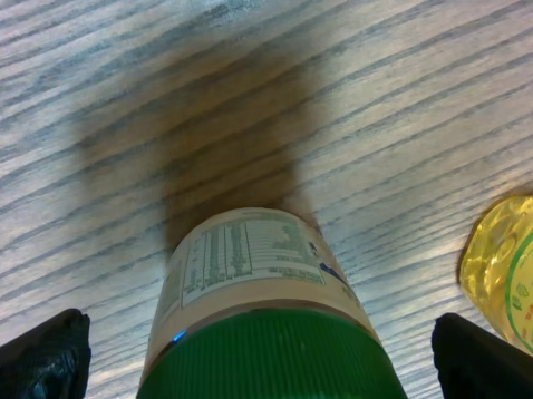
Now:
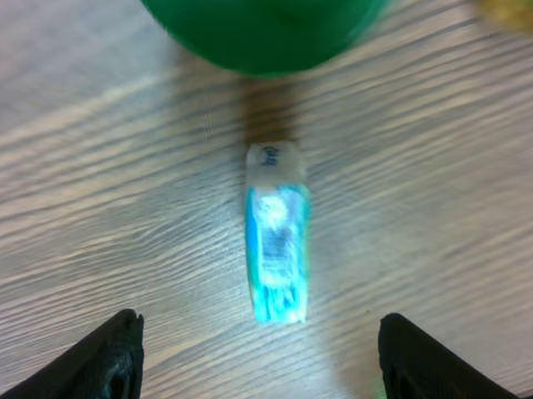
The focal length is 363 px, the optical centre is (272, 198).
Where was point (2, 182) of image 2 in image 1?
out of view
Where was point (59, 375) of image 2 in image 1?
on the gripper
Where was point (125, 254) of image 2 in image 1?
out of view
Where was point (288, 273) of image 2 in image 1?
out of view
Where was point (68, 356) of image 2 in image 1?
on the gripper
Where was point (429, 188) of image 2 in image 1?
out of view
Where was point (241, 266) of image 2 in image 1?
out of view
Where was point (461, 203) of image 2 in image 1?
out of view
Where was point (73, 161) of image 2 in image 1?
out of view
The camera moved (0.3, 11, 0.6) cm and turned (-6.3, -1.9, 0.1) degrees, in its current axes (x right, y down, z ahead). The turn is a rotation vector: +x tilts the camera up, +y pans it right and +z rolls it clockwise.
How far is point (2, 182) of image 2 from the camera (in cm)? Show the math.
Same point in image 1: out of view, so can't triangulate
Depth: about 17.8 cm
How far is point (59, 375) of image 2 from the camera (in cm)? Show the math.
Same point in image 1: it moves with the camera, so can't triangulate
Depth: about 6.2 cm
